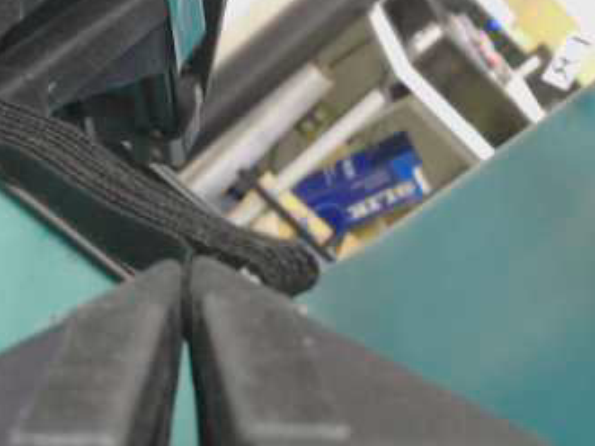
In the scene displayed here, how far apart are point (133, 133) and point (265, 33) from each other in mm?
2505

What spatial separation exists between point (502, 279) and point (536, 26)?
2466 mm

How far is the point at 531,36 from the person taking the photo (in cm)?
313.5

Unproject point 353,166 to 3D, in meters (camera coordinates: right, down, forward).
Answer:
(0.131, -0.134, 2.795)

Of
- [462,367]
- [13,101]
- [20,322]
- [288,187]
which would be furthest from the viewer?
[288,187]

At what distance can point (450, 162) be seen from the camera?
2.82 metres

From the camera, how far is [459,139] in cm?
261.1

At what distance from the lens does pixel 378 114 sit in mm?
2492

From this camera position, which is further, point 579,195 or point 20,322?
point 579,195

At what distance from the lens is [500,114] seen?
8.936 feet

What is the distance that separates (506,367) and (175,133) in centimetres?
45.0

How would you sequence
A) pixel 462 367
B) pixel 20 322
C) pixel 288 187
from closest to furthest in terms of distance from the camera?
pixel 20 322, pixel 462 367, pixel 288 187

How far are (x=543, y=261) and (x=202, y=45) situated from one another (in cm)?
48.7

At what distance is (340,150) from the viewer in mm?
2775

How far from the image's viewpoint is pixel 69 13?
0.781ft

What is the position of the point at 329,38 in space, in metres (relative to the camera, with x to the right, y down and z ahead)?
(0.075, -0.436, 2.792)

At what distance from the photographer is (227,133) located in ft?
9.53

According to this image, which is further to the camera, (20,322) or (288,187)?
(288,187)

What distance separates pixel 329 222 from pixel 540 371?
2149 millimetres

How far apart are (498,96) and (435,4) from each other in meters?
0.25

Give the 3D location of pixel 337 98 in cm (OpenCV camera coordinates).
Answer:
(9.8, -31.5, 297.2)

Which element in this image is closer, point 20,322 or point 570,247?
point 20,322

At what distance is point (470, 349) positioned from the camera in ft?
2.43
